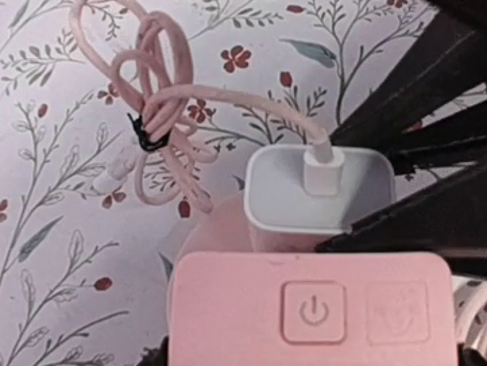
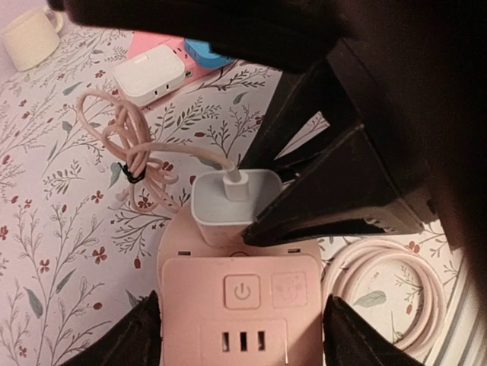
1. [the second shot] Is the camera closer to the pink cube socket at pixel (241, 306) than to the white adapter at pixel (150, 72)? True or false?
true
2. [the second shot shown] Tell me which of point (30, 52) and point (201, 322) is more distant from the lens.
point (30, 52)
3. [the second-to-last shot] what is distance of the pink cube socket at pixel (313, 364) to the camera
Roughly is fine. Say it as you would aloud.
three inches
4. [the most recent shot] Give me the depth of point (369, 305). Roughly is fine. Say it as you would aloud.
six inches
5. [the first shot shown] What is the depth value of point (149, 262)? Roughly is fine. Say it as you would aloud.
eight inches
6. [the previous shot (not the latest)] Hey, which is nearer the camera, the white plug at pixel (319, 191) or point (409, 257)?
point (409, 257)
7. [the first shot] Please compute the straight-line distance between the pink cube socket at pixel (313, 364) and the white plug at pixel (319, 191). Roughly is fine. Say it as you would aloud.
two inches
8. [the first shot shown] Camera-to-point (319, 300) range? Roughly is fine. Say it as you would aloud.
three inches
